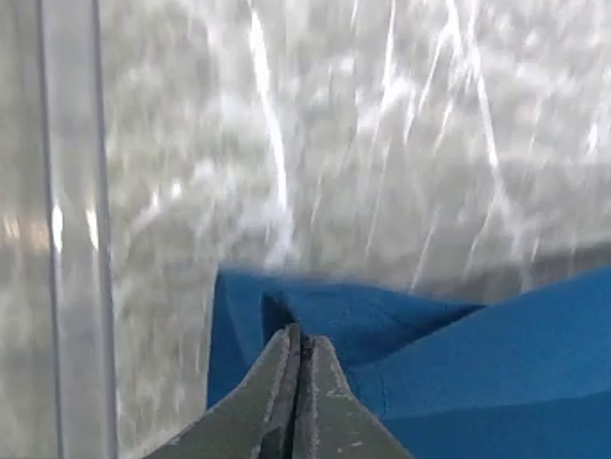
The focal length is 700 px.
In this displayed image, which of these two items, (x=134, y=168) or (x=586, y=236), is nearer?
(x=134, y=168)

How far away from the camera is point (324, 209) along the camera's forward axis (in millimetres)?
309

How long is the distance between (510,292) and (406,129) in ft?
0.315

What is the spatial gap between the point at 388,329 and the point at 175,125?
0.122 meters

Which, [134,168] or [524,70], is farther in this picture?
[524,70]

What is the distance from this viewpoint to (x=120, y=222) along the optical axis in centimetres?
27.9

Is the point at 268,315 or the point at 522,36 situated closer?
the point at 268,315

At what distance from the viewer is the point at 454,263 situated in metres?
0.330

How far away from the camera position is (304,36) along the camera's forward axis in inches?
12.14

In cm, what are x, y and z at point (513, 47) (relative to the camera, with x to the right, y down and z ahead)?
(10.3, -9.0, 34.6)

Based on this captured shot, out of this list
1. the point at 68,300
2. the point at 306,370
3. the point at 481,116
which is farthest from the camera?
the point at 481,116

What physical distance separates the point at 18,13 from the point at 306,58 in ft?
0.376

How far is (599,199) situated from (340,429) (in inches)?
12.28

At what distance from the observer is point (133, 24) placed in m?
0.283

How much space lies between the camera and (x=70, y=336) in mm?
271

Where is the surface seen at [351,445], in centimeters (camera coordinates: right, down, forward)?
(0.6, 2.7, 8.5)

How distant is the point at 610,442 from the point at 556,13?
22.2cm

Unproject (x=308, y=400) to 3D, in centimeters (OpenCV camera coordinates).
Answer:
(0.0, 2.6, 10.5)

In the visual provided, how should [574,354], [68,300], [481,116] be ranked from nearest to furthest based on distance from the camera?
1. [68,300]
2. [574,354]
3. [481,116]

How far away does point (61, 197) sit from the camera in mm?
272

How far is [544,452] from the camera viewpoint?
0.329 meters

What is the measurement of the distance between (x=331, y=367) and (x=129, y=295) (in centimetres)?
17.5

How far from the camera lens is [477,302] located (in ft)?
1.092
